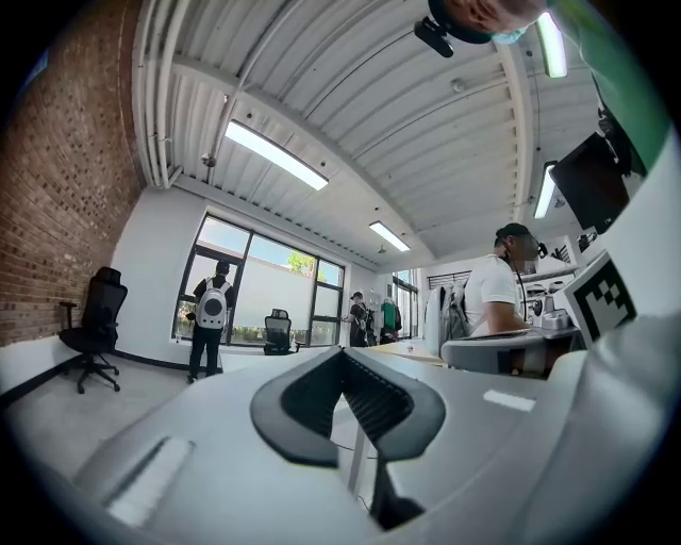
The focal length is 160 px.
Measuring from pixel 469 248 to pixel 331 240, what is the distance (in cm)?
332.6

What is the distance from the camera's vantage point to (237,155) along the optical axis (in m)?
1.613

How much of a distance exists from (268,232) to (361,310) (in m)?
2.301

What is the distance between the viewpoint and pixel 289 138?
1444mm

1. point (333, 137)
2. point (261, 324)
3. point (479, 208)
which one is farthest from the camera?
point (261, 324)

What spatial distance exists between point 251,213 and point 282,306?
1.865 metres

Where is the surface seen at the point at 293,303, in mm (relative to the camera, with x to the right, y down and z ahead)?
(-929, 713, 3289)

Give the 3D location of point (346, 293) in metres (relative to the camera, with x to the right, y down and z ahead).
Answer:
(0.244, 0.605, 4.177)

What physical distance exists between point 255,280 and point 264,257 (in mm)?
501

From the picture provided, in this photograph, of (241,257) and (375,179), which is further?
(241,257)

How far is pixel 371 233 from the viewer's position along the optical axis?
3.275m

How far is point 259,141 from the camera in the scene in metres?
1.132

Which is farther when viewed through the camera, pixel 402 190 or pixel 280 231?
pixel 280 231

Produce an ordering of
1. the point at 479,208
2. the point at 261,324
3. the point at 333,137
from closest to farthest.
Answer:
the point at 333,137 < the point at 479,208 < the point at 261,324

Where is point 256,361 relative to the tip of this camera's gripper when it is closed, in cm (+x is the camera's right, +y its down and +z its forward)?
(-50.9, 51.8, 75.5)

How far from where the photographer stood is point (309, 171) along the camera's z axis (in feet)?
4.915

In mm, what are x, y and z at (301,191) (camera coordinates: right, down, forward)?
(-538, -1207, 2264)

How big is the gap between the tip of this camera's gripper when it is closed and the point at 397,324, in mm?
5160

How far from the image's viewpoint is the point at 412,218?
2.605 m

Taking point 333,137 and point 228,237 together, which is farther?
point 228,237

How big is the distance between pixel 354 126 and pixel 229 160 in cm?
167.0

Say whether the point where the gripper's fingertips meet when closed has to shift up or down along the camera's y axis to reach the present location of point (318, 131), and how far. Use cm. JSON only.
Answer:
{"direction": "up", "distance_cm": 147.0}

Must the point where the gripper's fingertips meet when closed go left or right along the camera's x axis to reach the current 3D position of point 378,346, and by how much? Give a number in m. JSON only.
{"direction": "right", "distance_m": 0.548}

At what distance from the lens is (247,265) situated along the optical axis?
275.1 centimetres

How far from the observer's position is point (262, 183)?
2.115 metres

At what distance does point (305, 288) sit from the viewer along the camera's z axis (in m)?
3.575

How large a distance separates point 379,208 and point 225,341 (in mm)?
3397
